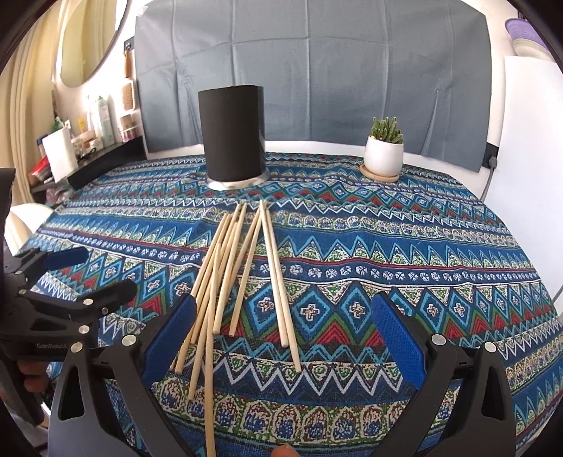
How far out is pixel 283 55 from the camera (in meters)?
0.422

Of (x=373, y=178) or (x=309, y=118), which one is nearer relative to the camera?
(x=373, y=178)

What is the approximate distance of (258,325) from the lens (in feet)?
0.493

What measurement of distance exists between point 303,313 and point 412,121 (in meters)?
0.592

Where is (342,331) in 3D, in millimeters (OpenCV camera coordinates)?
(45, 71, 143)

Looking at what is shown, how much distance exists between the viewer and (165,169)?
454 millimetres

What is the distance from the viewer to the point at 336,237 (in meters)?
0.236

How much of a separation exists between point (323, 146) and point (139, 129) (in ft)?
2.120

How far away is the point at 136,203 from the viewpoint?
32.2 centimetres

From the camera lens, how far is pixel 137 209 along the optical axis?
294 millimetres

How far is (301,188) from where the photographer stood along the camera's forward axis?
33.4cm

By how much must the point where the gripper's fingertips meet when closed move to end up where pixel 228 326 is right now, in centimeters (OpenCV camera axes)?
(-4.0, 3.3, 1.9)

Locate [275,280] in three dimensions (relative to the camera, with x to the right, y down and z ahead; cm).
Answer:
(-0.4, 3.9, 18.0)

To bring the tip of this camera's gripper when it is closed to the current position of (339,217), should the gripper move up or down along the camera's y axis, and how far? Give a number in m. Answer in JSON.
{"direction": "up", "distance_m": 0.057}

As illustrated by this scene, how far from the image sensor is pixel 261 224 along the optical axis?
0.832ft

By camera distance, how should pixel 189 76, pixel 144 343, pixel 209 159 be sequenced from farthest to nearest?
pixel 189 76
pixel 209 159
pixel 144 343

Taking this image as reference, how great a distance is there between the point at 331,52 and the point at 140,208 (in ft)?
1.834

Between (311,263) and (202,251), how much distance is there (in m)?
0.111

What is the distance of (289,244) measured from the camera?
0.225 metres

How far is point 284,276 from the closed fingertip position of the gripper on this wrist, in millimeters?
60

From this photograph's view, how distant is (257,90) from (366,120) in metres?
0.358

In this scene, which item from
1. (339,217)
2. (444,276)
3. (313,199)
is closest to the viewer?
(444,276)

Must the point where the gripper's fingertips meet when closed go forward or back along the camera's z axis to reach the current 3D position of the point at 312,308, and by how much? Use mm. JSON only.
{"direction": "forward", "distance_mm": 34}

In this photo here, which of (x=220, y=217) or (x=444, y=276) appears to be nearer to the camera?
(x=444, y=276)

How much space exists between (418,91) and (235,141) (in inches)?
20.37

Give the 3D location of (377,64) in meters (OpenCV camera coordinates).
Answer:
(0.250, -0.436, 0.389)

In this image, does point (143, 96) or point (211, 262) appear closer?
point (211, 262)
